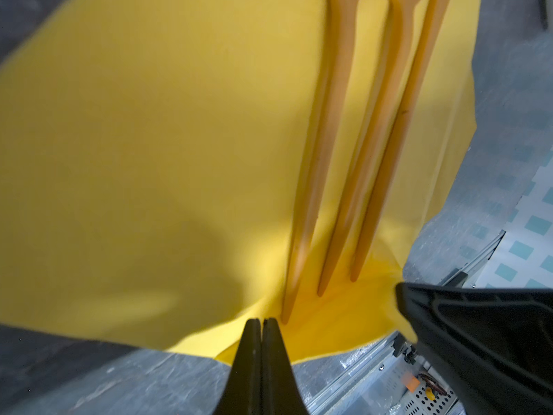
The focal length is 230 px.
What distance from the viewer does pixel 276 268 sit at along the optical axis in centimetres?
10.6

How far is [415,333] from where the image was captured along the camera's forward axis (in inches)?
3.92

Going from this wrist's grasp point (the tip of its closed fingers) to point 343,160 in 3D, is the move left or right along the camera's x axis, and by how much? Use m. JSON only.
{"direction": "right", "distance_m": 0.036}

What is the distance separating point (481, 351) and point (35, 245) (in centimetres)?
14.5

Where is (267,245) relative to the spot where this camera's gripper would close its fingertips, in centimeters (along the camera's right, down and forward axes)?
(0.3, -3.4, 0.1)

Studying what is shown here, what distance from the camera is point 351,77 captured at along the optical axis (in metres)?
0.09

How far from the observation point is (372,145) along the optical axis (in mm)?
107

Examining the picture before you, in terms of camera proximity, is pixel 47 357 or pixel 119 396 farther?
pixel 119 396

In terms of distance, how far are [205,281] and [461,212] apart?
28.8 cm

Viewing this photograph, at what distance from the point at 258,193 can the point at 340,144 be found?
0.04 metres

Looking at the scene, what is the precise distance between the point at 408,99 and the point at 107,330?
0.15m

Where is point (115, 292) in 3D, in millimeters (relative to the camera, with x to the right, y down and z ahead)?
(-49, 24, 67)

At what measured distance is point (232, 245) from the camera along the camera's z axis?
8.6cm

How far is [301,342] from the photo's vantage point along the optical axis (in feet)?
0.40

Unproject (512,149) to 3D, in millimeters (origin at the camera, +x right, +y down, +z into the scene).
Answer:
(266, -62, 280)

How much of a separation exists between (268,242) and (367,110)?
6.6 cm

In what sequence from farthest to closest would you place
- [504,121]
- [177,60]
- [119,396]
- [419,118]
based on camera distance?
[504,121], [419,118], [119,396], [177,60]

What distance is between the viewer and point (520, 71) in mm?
192

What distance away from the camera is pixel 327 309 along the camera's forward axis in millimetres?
135

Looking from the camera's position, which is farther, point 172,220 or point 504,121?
point 504,121

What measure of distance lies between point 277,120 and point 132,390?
111 millimetres

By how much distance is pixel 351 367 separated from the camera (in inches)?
10.40

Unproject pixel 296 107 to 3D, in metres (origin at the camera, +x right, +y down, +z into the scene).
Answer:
(0.006, -0.031, 0.077)

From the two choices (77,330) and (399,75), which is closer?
(77,330)

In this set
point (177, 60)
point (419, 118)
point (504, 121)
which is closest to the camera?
point (177, 60)

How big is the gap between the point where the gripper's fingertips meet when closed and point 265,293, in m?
0.02

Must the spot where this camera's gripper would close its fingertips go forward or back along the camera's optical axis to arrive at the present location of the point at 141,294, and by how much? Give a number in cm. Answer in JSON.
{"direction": "back", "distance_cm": 2.3}
